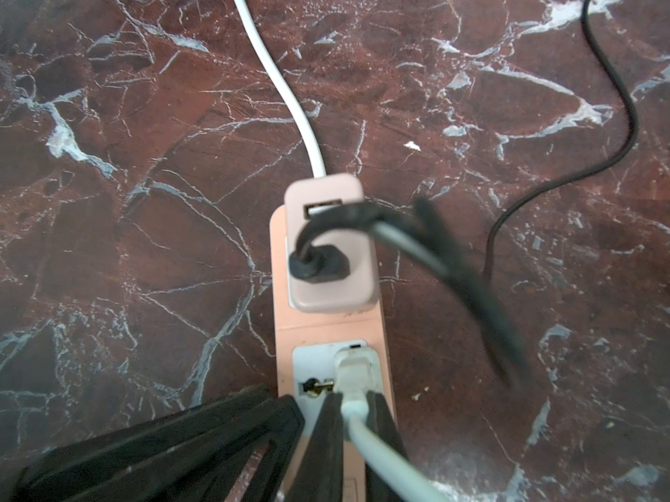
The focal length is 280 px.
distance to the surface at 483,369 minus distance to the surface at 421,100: -3 cm
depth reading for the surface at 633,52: 15 cm
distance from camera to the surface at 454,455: 13 cm
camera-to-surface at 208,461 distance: 9 cm
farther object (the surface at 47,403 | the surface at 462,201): the surface at 47,403
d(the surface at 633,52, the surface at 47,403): 40 cm
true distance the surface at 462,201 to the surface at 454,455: 12 cm
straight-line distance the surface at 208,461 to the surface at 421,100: 19 cm
